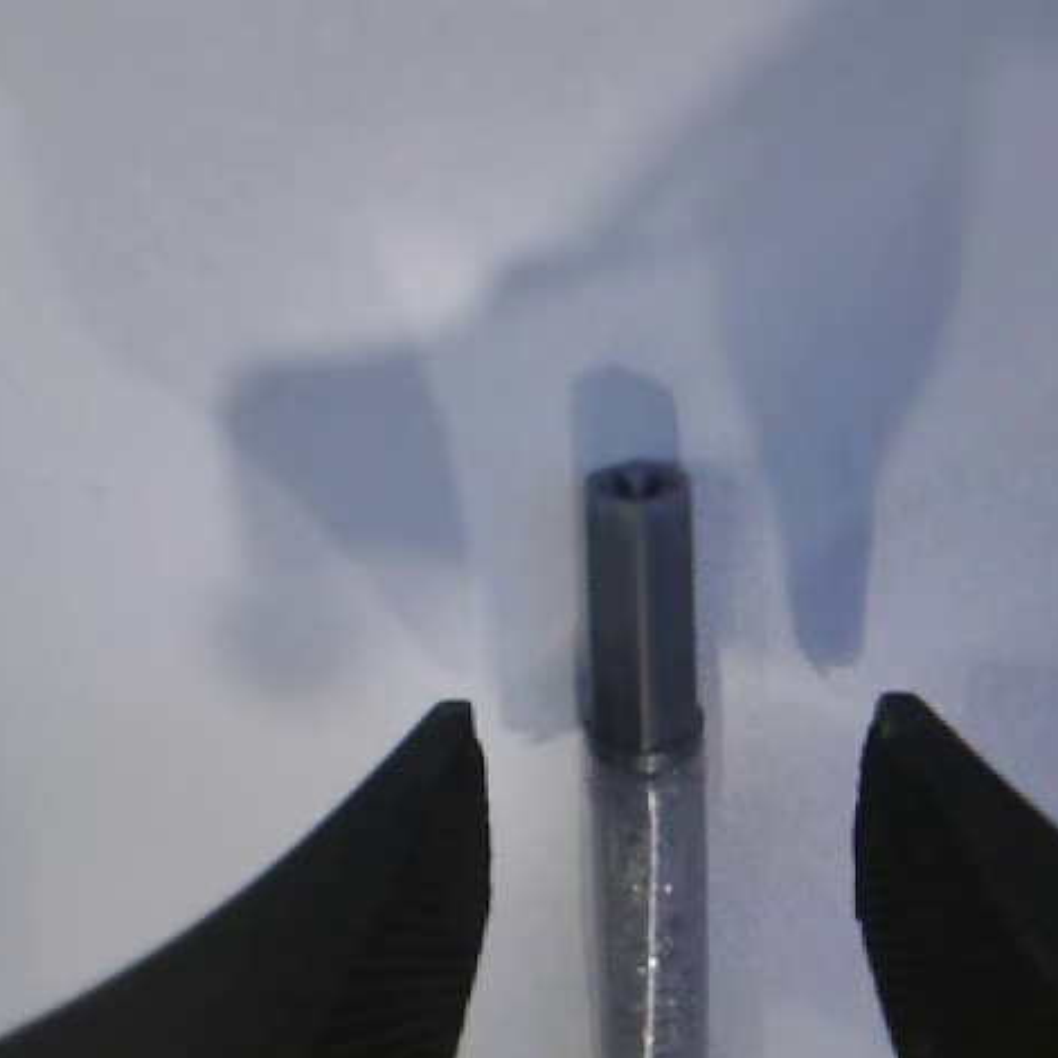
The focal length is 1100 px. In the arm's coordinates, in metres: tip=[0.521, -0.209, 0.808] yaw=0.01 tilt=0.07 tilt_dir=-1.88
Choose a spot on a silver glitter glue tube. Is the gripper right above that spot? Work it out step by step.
Silver glitter glue tube: at (640, 719)
Going straight down, the gripper lands at: (667, 722)
Gap right in the picture ≈ -0.003 m
Gap up in the picture ≈ 0.000 m
Picture right, in the arm's axes = (cos(yaw), sin(yaw)) = (cos(0.01), sin(0.01)) = (1.000, 0.010)
Picture up, in the arm's axes = (-sin(yaw), cos(yaw)) = (-0.010, 1.000)
Move = gap right × picture right + gap up × picture up = -0.003 × (1.000, 0.010) + 0.000 × (-0.010, 1.000) = (-0.003, 0.000) m
Goal = tip + move = (0.521, -0.209) + (-0.003, 0.000) = (0.518, -0.209) m
Length of the move = √((-0.003)² + 0.000²) = 0.003 m
Lined up (within 0.02 m)? 0.003 < 0.02, so yes
